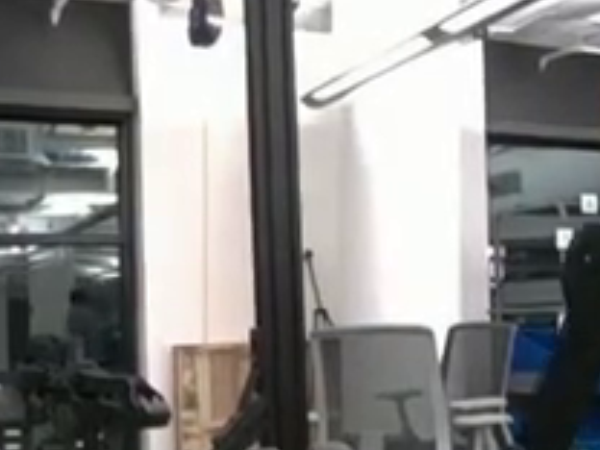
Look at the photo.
distance camera to point (272, 180) - 0.83 m
extra camera distance point (157, 237) compared to point (474, 350) - 0.88 m
distance from camera to point (168, 50) - 4.73 m
measured distance point (474, 350) to point (356, 191) - 1.39 m
distance from camera to point (356, 191) - 4.85 m
Distance (point (197, 203), point (272, 180)) - 3.80 m
range to point (197, 203) - 4.59 m
